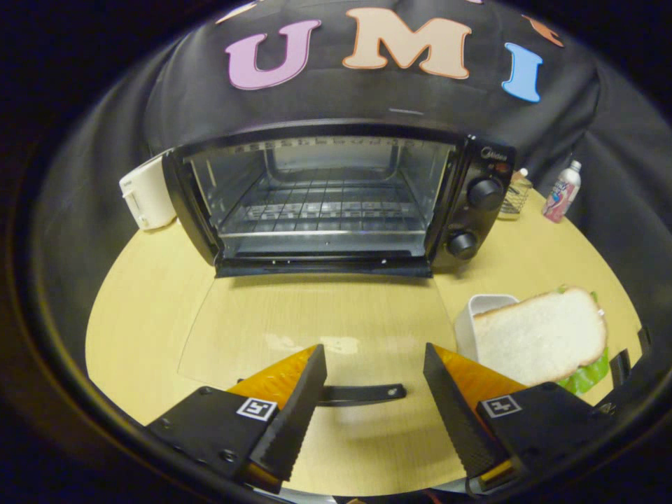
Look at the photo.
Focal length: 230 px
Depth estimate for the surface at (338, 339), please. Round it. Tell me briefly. Its depth is about 22 cm.
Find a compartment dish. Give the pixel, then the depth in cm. I can't tell, because I don't see any compartment dish.
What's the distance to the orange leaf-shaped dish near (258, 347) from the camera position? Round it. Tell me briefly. I can't see the orange leaf-shaped dish here.
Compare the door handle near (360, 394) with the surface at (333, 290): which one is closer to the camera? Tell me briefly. The door handle near (360, 394) sits closer.
